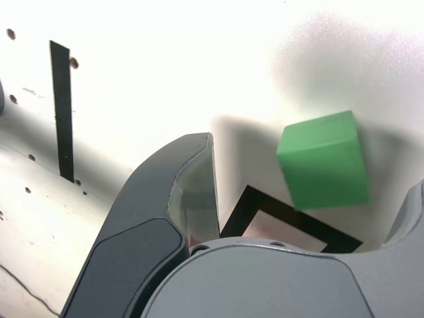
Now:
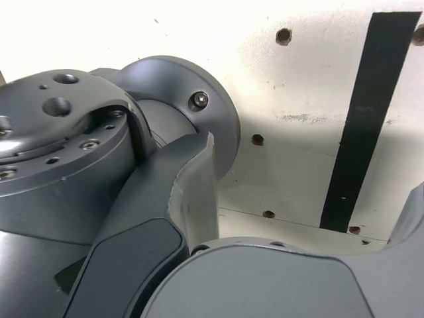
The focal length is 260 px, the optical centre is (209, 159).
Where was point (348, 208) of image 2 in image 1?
[70, 165]
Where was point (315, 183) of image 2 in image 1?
[49, 141]
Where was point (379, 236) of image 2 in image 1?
[90, 190]
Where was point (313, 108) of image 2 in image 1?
[36, 88]
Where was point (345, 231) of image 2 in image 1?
[73, 182]
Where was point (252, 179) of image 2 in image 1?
[16, 128]
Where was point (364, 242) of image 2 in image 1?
[84, 193]
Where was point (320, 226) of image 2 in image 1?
[60, 175]
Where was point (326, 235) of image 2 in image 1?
[65, 182]
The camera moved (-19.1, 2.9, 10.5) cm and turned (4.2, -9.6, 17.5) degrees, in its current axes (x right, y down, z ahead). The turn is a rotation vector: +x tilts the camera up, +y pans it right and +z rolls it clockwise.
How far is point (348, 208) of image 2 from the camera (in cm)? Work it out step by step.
In image 1: (70, 165)
Lens distortion: small
With the camera's turn undone = (70, 165) rotated by (-4.2, 9.6, -17.5) degrees = (131, 216)
Parallax in x = 131 - 348 = -217 px
Pixels from centre = 131 - 209 = -78 px
Depth = (focal length × move right - pixels from centre × move ahead) / parallax = (260 × (-19.1) - (-78) × 10.5) / (-217) = (-4966 - (-819)) / (-217) = -4147 / (-217) = 19.1 cm
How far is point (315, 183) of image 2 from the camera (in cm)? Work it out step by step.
In image 1: (49, 141)
Lens distortion: small
With the camera's turn undone = (49, 141) rotated by (-4.2, 9.6, -17.5) degrees = (107, 199)
Parallax in x = 107 - 315 = -208 px
Pixels from centre = 107 - 209 = -102 px
Depth = (focal length × move right - pixels from centre × move ahead) / parallax = (260 × (-19.1) - (-102) × 10.5) / (-208) = (-4966 - (-1071)) / (-208) = -3895 / (-208) = 18.7 cm
